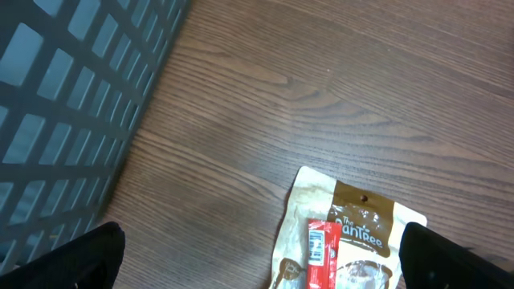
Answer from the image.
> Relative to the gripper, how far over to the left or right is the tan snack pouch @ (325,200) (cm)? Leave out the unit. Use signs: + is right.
+7.3
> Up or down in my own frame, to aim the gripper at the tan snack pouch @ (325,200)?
down
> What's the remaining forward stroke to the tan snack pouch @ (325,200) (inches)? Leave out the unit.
6.1
